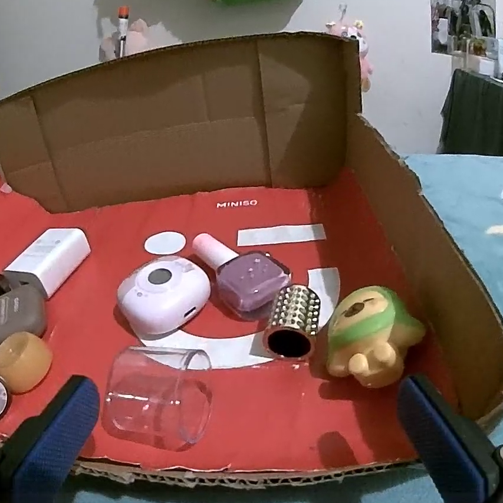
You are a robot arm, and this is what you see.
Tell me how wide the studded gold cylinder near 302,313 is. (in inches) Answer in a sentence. The estimated width of the studded gold cylinder near 302,313 is 0.9 inches.
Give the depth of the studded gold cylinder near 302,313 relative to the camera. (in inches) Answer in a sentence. The distance between the lens and the studded gold cylinder near 302,313 is 6.6 inches.
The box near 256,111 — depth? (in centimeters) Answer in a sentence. The camera sees the box near 256,111 at a depth of 27.8 centimeters.
